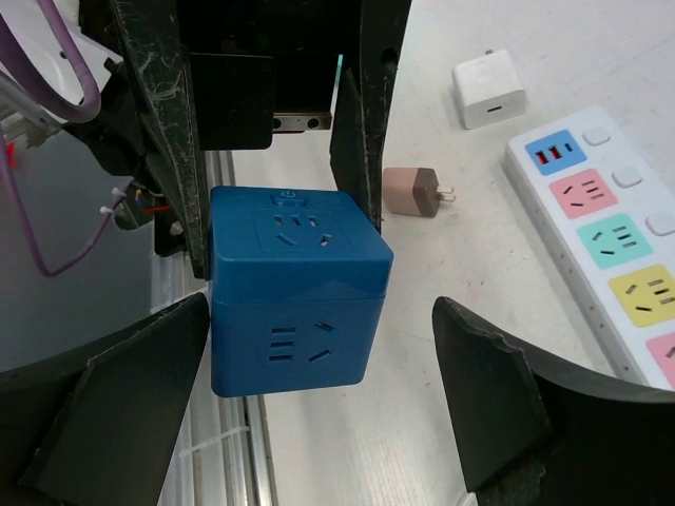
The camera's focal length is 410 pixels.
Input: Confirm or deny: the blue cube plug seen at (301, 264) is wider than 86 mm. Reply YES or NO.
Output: NO
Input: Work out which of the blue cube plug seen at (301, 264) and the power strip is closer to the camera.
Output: the blue cube plug
